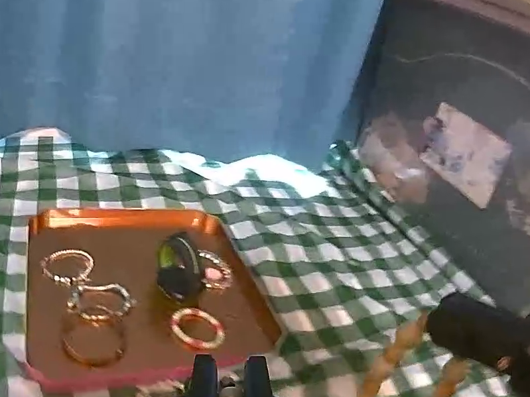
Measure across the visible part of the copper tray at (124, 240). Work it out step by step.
True size ≈ 26.0 cm
Opposite edges: (26, 300), (265, 300)
Size in the image = 265 - 26 = 239 px
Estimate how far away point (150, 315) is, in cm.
41.9
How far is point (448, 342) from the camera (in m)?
0.15
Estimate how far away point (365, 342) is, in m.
0.46
